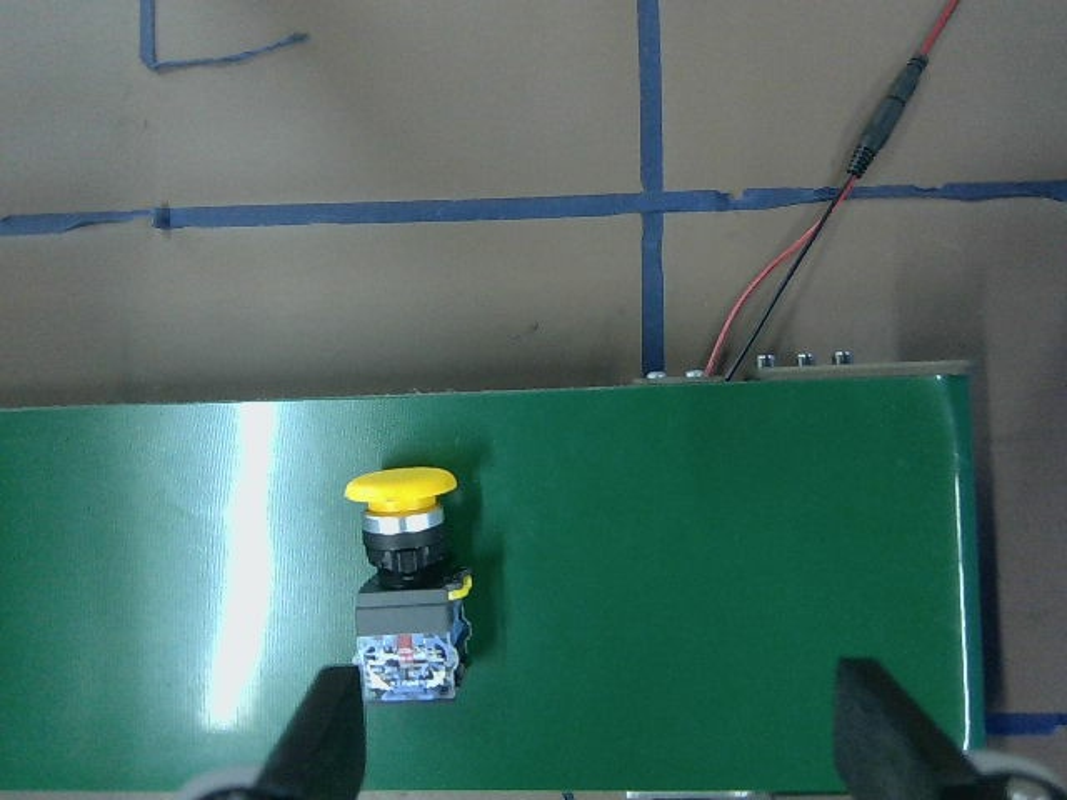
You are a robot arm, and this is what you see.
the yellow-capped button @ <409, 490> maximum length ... 3.9 centimeters
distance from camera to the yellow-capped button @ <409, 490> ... 27.1 centimeters
